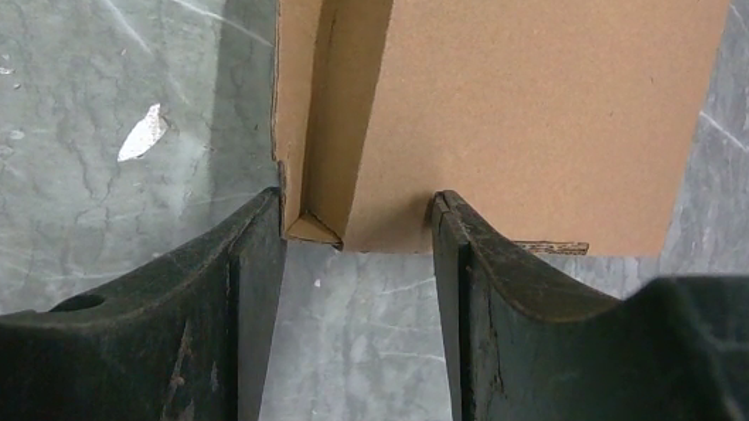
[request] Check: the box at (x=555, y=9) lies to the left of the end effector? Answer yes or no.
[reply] No.
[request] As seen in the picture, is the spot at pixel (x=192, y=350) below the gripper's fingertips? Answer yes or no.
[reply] Yes.
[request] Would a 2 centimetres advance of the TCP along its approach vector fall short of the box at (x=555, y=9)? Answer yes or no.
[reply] Yes.
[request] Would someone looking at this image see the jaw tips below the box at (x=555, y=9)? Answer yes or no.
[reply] Yes.
